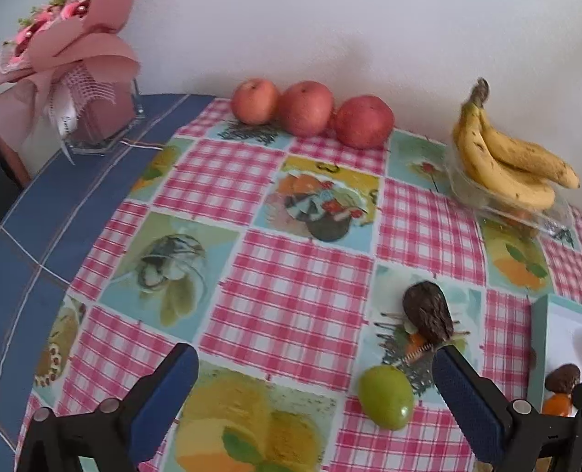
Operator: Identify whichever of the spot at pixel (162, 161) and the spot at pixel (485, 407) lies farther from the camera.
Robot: the spot at pixel (162, 161)
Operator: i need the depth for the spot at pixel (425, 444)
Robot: 155 mm
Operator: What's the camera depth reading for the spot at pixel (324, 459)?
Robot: 154 mm
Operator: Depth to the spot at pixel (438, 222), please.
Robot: 278 mm
